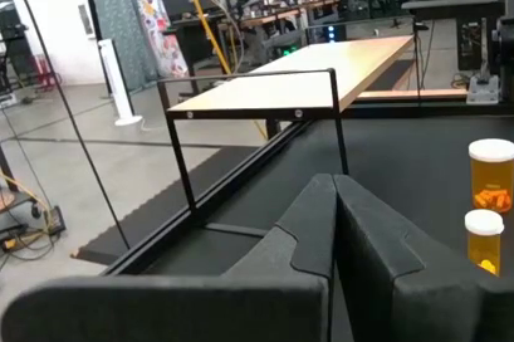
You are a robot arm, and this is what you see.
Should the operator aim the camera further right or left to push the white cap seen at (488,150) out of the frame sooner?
left
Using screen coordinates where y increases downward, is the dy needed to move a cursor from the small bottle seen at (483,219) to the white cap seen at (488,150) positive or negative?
negative
